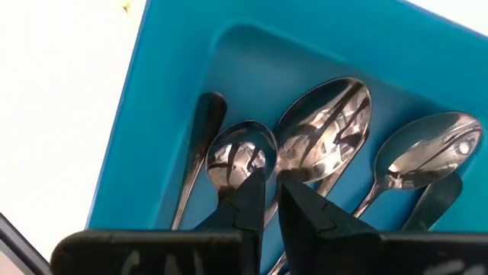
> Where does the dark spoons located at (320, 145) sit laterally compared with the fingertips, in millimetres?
For the dark spoons located at (320, 145): 24 millimetres right.
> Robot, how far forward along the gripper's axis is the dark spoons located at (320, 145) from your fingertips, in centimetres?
1.2 centimetres more.
